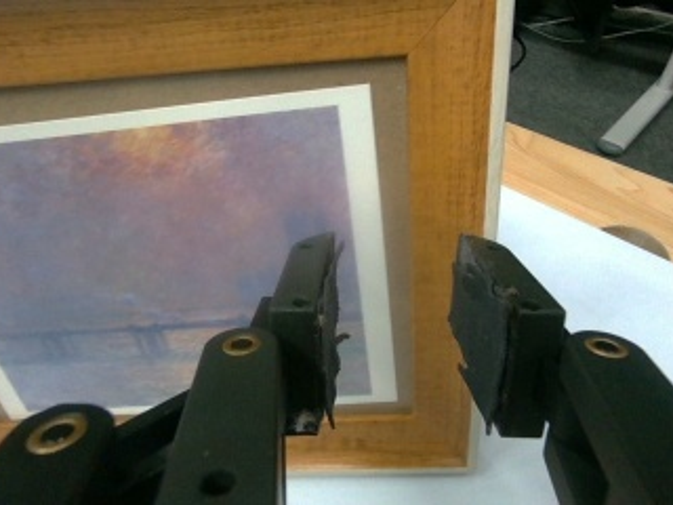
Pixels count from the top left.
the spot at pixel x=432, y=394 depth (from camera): 17.3 centimeters
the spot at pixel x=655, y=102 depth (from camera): 131.2 centimeters
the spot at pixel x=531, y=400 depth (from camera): 7.6 centimeters
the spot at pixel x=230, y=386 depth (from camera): 5.9 centimeters
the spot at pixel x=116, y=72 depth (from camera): 12.1 centimeters
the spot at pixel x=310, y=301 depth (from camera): 7.6 centimeters
